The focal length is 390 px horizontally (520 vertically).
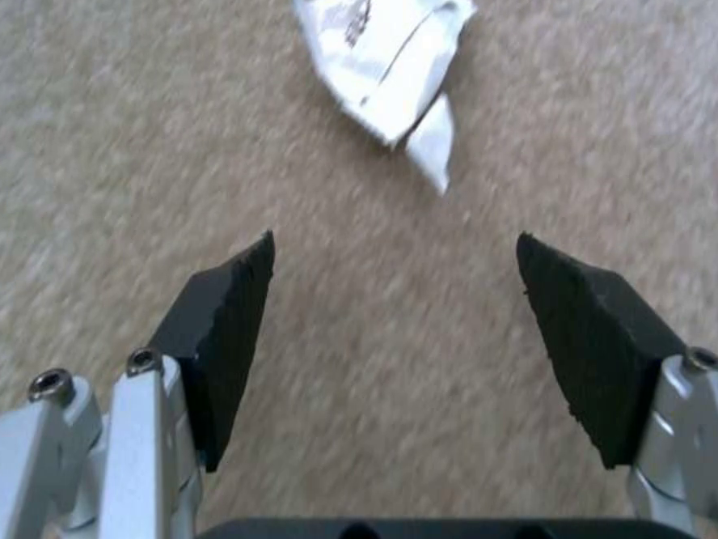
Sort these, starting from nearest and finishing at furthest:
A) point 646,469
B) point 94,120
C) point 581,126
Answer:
point 646,469, point 581,126, point 94,120

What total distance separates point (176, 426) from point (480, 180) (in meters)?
0.119

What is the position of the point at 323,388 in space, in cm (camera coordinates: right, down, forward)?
(-1.1, 2.8, 12.3)

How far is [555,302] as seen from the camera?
0.371 ft

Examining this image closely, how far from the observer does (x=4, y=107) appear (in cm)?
18.5

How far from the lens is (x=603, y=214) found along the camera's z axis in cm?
13.8

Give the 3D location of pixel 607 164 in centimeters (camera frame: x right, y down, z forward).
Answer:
(9.5, -3.0, 14.6)

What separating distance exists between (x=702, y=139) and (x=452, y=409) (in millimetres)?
129

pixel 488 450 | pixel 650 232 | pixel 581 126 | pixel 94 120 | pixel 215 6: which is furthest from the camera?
pixel 215 6

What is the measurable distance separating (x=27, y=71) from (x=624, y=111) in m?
0.277

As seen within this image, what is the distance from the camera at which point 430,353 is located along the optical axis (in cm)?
12.4

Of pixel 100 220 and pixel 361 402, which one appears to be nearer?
pixel 361 402

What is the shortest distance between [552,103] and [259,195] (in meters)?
0.124

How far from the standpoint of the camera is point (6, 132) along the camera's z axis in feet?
0.584

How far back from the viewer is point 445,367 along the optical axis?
12.2 cm

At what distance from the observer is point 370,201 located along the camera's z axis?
148mm

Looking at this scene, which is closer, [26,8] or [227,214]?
[227,214]

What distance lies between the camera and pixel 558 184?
5.68 inches

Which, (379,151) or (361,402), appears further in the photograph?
(379,151)

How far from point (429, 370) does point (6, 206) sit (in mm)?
176

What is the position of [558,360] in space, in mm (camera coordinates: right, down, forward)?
(58, 20, 112)

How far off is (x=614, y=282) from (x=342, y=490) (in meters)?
0.085

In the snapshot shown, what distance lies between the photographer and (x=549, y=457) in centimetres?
11.0
